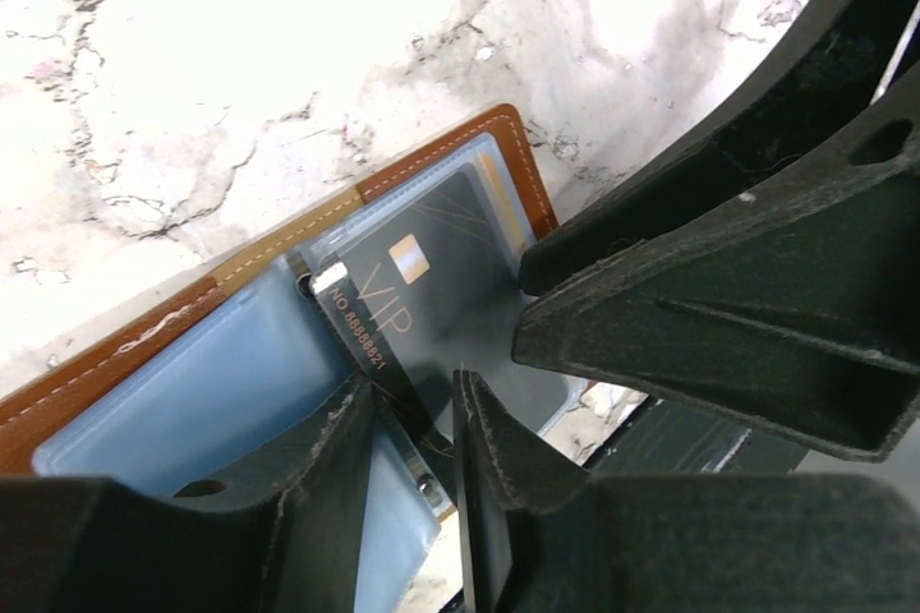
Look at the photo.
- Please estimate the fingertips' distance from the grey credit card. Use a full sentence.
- The gap from the gripper tips to the grey credit card is around 2.3 centimetres.
